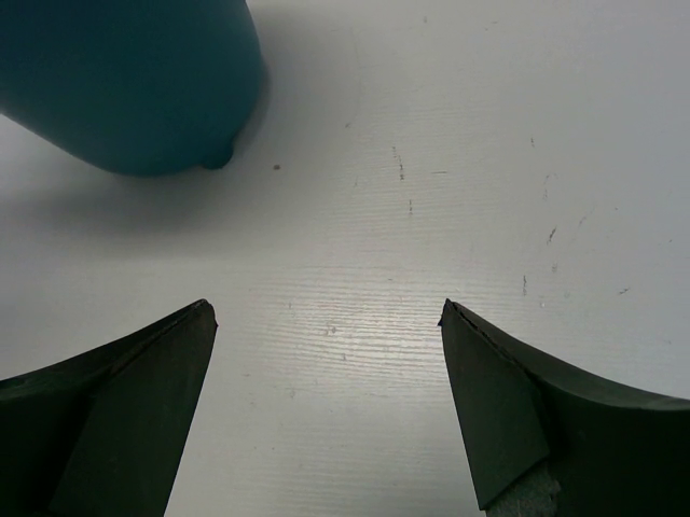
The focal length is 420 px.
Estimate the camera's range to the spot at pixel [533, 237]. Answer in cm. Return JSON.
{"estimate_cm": 31.2}

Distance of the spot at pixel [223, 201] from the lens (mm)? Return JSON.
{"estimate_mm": 382}

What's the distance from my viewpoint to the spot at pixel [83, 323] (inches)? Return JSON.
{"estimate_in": 14.7}

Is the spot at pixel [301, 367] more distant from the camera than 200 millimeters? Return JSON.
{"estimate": true}

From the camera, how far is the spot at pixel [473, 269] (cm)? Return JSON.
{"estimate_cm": 31.4}

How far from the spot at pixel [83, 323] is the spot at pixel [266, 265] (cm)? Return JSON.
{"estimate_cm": 17.8}

